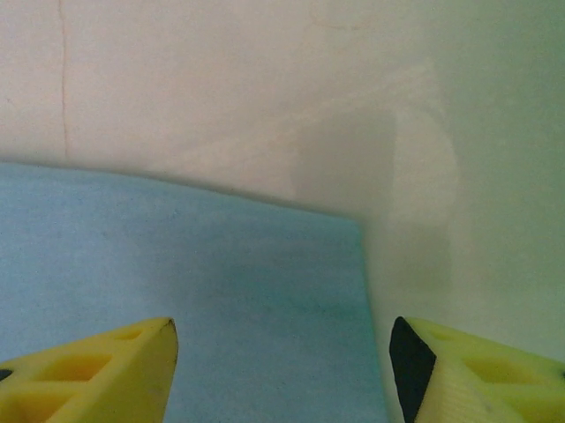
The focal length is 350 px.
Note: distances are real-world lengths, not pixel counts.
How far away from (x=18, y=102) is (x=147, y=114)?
4.7 cm

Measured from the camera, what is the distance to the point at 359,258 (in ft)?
0.345

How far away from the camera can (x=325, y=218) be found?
105mm

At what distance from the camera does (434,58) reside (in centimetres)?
9.3

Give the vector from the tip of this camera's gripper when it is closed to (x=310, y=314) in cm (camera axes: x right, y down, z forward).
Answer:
(0.8, -0.1, 1.7)

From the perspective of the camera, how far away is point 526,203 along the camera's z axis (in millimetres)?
96

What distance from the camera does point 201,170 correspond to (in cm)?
10.9

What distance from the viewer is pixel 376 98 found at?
97mm

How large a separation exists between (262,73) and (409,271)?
73mm

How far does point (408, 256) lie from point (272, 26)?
0.078m

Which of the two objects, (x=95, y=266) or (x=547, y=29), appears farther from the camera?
(x=95, y=266)

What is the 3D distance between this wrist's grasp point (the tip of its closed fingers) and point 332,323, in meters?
0.022

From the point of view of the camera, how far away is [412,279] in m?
0.104

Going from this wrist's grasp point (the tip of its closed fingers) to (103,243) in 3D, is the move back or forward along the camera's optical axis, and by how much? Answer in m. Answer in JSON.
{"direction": "forward", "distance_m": 0.025}

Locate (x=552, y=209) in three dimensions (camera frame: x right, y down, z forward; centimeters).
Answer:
(7.5, -0.1, 9.5)

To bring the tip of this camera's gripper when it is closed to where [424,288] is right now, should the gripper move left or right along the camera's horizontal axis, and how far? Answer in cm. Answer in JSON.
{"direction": "right", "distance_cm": 4.2}

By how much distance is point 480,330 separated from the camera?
104 mm

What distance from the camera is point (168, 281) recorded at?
0.118 m

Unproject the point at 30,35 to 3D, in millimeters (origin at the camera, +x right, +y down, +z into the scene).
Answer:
(-81, -57, 111)

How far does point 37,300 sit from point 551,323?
0.564 feet

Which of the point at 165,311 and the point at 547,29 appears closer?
the point at 547,29

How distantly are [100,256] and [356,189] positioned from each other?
9.0 cm

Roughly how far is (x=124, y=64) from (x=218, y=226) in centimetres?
5.8

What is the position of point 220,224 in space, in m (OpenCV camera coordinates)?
(-0.019, 0.004, 0.111)
